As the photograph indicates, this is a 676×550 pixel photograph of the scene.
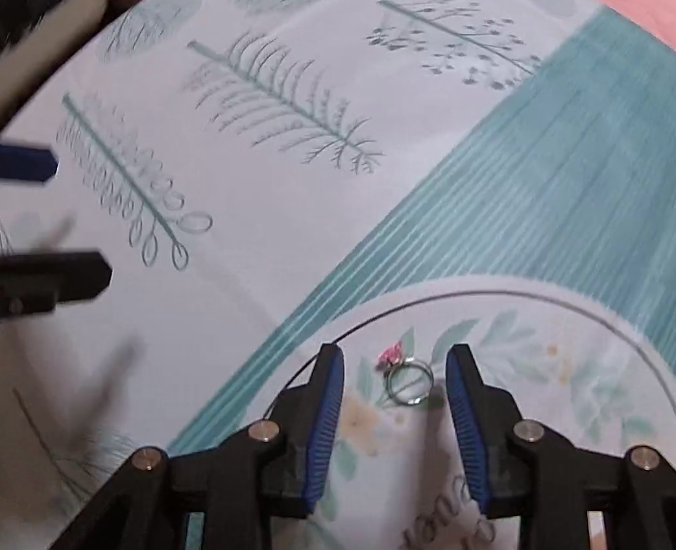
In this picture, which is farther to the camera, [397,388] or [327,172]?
[327,172]

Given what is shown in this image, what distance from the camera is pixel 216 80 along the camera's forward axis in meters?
0.200

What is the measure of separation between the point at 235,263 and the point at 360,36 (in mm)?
146

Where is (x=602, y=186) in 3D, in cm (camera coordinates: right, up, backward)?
(12.4, 4.2, -15.5)

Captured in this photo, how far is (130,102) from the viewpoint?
0.205m

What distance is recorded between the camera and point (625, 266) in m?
0.142

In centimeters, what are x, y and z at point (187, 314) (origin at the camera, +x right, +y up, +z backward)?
(-6.4, -1.7, -15.9)

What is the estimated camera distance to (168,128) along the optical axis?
0.632 ft

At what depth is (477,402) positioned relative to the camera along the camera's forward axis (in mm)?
89

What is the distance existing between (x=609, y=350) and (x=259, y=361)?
0.141m

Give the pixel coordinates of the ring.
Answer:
(408,378)

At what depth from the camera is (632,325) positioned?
13.4cm

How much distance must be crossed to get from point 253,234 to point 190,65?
0.130 m

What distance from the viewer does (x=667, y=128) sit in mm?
160

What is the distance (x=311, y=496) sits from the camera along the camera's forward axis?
0.239 feet

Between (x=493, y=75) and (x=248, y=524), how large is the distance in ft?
0.709

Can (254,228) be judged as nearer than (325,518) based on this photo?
No

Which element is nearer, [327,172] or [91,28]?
[327,172]
